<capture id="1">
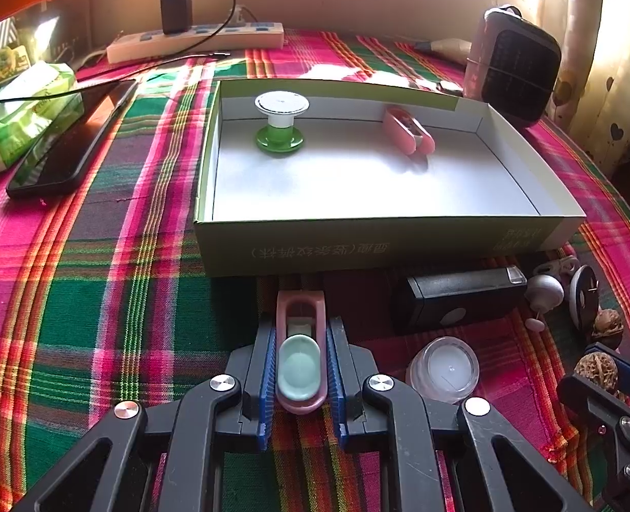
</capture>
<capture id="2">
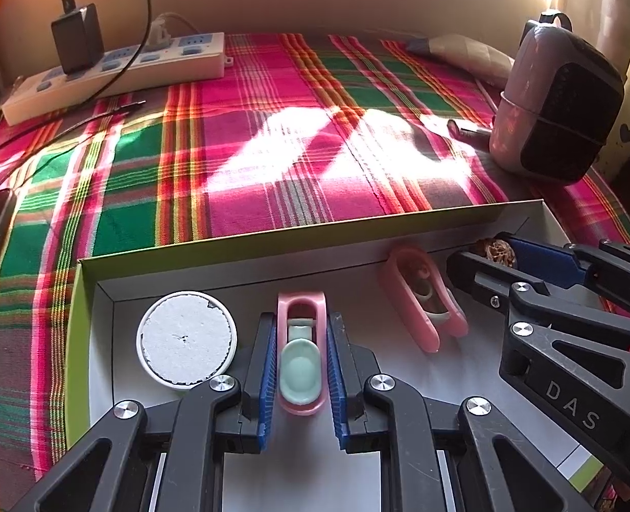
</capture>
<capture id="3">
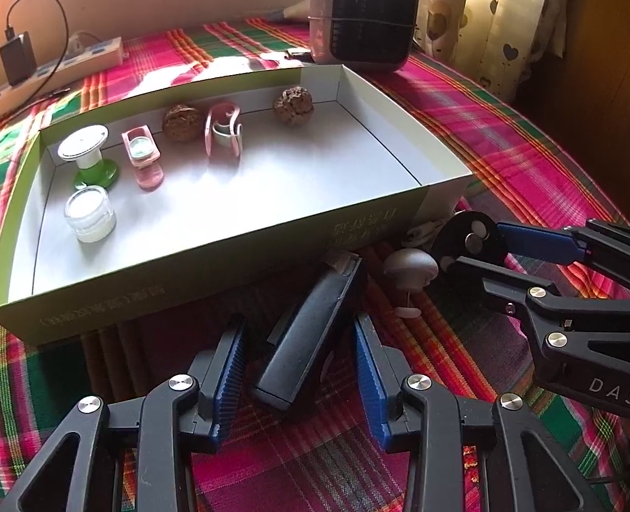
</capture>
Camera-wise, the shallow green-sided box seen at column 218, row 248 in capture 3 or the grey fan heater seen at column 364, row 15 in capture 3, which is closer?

shallow green-sided box

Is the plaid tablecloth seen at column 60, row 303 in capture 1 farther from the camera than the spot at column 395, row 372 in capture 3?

yes

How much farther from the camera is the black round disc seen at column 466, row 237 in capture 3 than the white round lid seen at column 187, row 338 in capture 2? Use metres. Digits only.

0.056

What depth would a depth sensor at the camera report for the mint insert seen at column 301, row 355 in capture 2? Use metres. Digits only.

0.102

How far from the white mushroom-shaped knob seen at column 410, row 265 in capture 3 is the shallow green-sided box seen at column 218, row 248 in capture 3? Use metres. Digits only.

0.078

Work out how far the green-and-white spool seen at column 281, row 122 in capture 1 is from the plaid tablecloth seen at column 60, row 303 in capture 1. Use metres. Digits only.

0.165

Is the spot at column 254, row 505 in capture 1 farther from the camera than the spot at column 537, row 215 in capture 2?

no

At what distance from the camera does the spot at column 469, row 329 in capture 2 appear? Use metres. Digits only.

0.139

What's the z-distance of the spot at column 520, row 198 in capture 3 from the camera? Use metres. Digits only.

0.209

